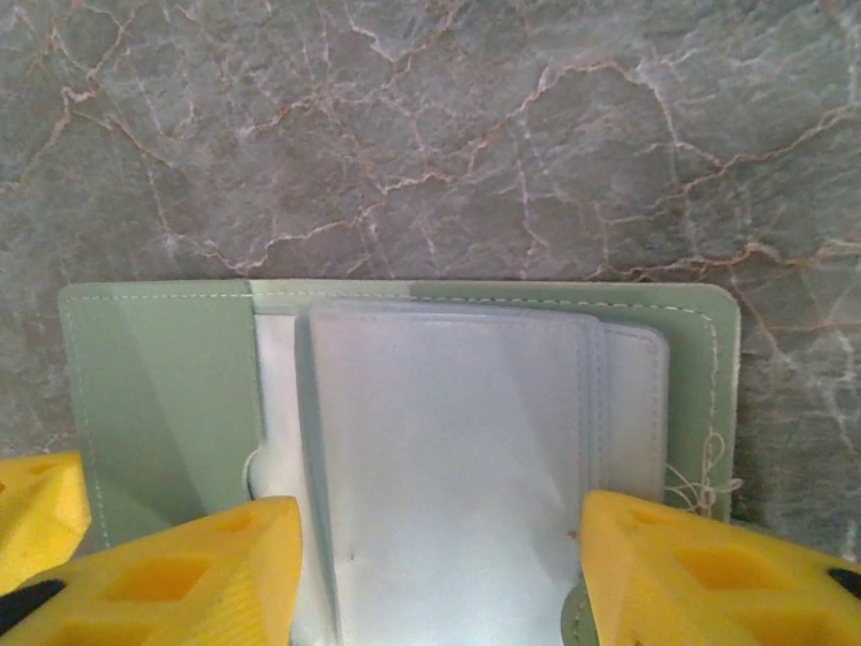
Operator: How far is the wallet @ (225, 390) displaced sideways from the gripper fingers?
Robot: To line the gripper up with the wallet @ (225, 390), it needs to move 0.053 m left.
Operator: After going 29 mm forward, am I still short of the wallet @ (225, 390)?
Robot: Yep
